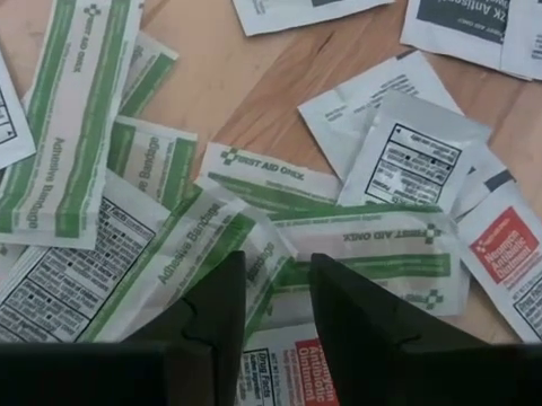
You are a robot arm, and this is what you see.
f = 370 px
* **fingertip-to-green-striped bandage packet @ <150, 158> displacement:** left: 4.0 centimeters, then up: 2.8 centimeters, then forward: 1.8 centimeters
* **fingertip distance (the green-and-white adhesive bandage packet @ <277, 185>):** 2.5 centimeters
